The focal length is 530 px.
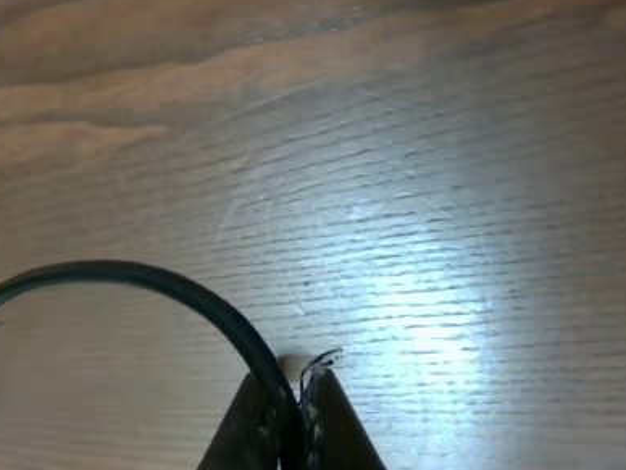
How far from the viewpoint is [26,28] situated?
0.595ft

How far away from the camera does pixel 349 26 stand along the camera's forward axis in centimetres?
15.7

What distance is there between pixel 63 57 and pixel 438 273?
0.507 feet

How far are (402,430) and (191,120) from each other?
15.2 cm

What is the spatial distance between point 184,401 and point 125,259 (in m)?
0.078

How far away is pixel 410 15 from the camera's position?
0.496 ft

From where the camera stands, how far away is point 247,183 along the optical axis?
0.188 meters

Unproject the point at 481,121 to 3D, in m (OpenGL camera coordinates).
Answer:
(0.051, 0.034, -0.160)

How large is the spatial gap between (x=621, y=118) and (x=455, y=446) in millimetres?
141

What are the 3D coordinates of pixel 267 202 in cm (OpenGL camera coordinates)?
(-1.7, 1.2, -19.0)

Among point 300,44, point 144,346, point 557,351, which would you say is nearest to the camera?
point 300,44

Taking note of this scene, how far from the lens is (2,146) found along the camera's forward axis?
0.207 metres

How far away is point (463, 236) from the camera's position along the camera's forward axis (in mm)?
178

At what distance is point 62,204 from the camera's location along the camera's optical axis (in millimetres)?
213

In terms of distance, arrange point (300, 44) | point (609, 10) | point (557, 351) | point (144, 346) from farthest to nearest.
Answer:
point (144, 346) > point (557, 351) > point (300, 44) > point (609, 10)

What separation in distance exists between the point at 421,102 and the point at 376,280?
0.066 m

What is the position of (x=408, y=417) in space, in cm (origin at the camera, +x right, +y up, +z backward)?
(3.9, -7.5, -21.9)

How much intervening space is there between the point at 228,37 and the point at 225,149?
3.8 cm

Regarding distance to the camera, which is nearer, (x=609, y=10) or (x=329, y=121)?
(x=609, y=10)

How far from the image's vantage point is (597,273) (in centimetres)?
17.3

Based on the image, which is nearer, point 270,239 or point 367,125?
point 367,125

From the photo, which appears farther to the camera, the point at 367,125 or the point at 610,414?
the point at 610,414

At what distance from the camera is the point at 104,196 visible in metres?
0.206
